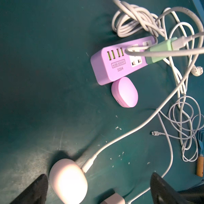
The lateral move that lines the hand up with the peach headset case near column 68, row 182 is 4 cm to the left.
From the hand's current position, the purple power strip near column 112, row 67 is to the right.
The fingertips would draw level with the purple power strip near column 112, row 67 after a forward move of 12 cm.
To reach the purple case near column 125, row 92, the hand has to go right.
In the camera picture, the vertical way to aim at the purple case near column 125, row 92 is up.
